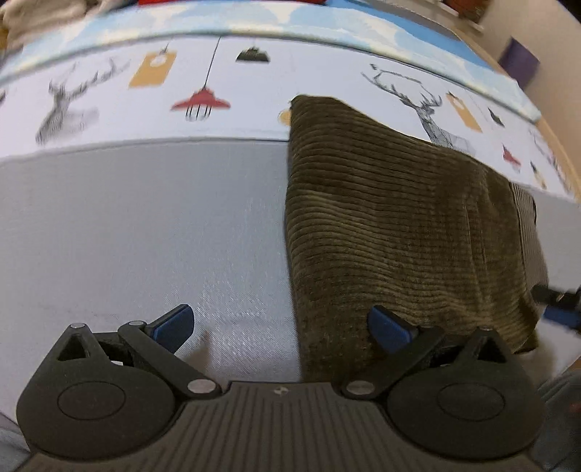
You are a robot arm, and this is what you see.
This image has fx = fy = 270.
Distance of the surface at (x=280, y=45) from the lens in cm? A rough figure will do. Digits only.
40

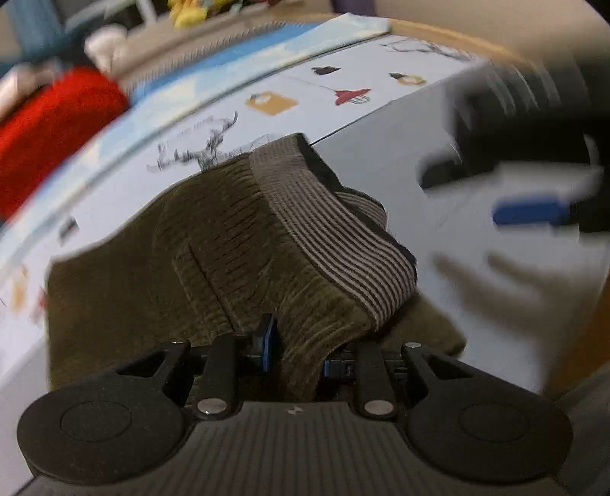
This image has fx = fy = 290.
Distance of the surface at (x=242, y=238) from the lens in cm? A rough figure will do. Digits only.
16

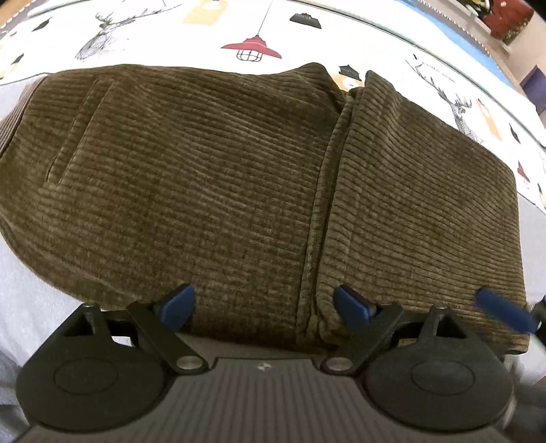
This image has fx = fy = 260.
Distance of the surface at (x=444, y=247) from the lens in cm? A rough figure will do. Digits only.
20

